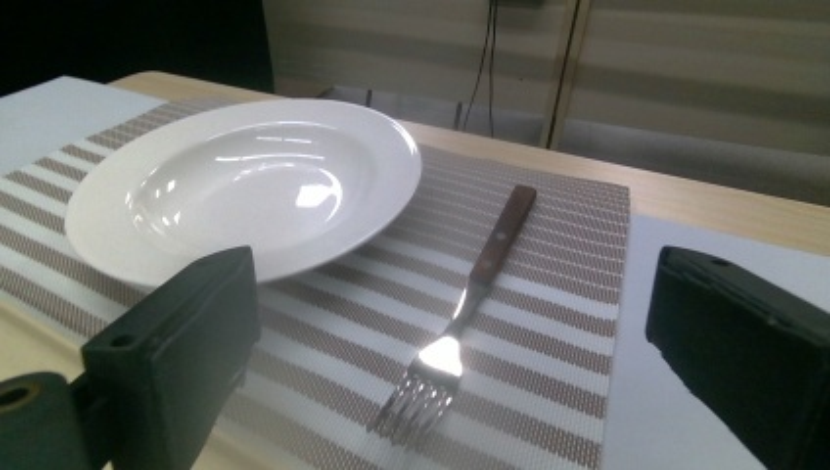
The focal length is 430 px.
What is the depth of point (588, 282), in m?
0.238
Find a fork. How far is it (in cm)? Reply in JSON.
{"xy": [415, 406], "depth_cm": 18.4}
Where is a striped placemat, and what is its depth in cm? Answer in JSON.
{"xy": [355, 312], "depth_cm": 22.4}
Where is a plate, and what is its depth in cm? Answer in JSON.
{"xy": [284, 177], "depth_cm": 31.3}
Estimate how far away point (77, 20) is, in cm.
74.0
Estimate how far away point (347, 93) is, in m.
1.553
